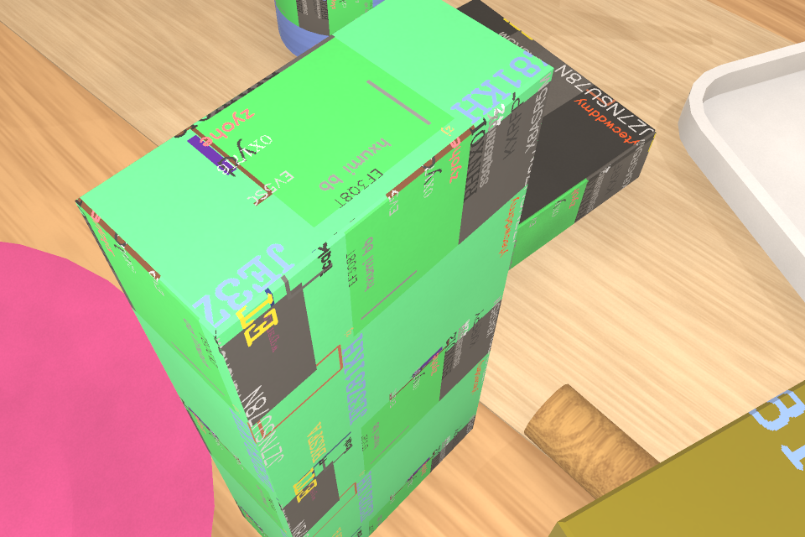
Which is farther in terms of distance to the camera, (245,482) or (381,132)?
(245,482)

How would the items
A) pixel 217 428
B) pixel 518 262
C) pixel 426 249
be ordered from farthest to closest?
pixel 518 262 > pixel 217 428 > pixel 426 249

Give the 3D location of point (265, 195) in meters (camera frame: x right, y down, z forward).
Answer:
(-0.023, -0.012, 0.132)

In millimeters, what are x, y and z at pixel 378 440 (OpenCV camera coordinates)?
(-7, 48, 215)

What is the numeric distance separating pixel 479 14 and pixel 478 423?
0.207m

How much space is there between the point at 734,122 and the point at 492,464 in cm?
22.0

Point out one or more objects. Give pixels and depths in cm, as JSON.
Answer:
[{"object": "box", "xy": [334, 260], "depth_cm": 13.1}]

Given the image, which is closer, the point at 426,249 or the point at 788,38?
the point at 426,249

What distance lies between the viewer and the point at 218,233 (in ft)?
0.417

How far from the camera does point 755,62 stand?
394 millimetres

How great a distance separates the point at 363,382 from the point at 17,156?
28.0cm

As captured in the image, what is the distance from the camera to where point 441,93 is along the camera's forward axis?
0.146 meters

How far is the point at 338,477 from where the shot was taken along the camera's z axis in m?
0.207

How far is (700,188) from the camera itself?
1.213ft

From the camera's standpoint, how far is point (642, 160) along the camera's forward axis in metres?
0.361

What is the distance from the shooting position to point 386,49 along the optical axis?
0.500ft

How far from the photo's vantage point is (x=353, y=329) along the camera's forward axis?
154 mm

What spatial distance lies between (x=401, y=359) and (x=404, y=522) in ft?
0.384
